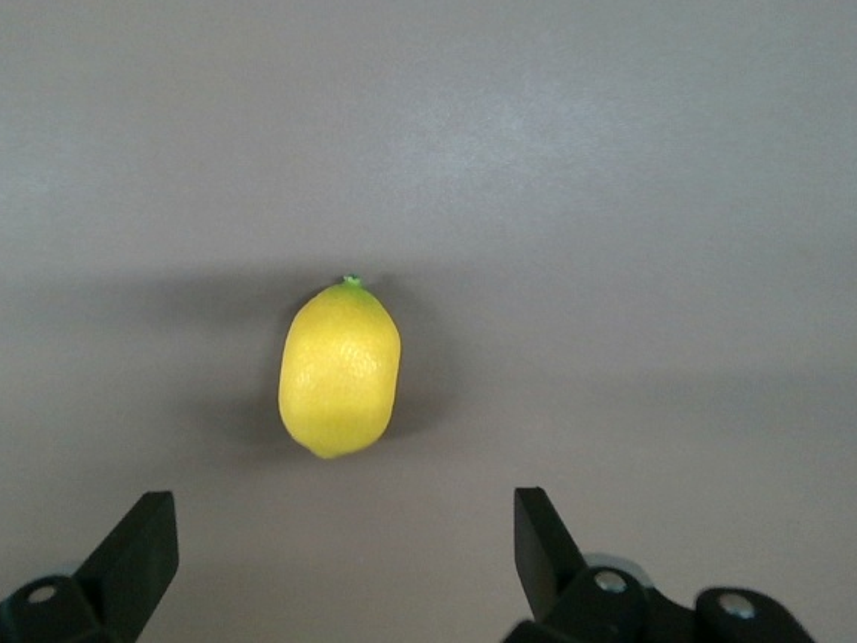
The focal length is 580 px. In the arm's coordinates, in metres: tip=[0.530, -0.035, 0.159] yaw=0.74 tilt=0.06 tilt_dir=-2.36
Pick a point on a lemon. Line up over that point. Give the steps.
Lemon: at (342, 344)
Spot straight below the gripper: (372, 389)
Offset right in the image ≈ -0.013 m
Offset up in the image ≈ 0.021 m
Image right, in the arm's axes = (cos(yaw), sin(yaw)) = (cos(0.74), sin(0.74)) = (0.738, 0.674)
Image up, in the arm's axes = (-sin(yaw), cos(yaw)) = (-0.674, 0.738)
Move = offset right * image right + offset up * image up = -0.013 * (0.738, 0.674) + 0.021 * (-0.674, 0.738) = (-0.024, 0.007) m
New position = tip + move = (0.530, -0.035) + (-0.024, 0.007) = (0.506, -0.028) m
Length of the move = sqrt((-0.024)^2 + 0.007^2) = 0.025 m
Lined up to begin with (within 0.02 m)? 0.025 >= 0.02, so no
